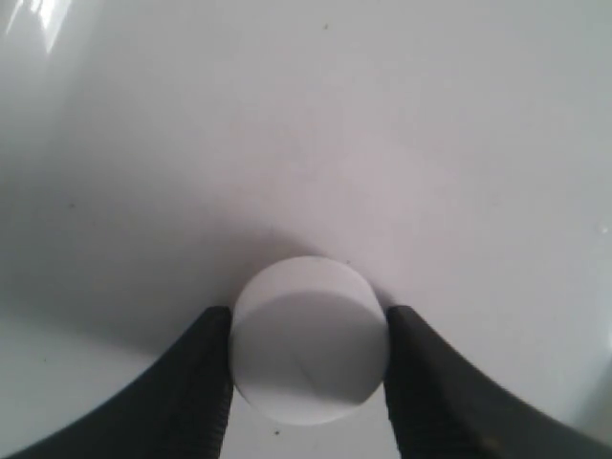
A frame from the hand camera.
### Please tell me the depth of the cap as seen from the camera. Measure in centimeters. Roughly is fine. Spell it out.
Ten centimetres

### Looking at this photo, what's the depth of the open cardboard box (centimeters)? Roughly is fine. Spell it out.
Open cardboard box not visible

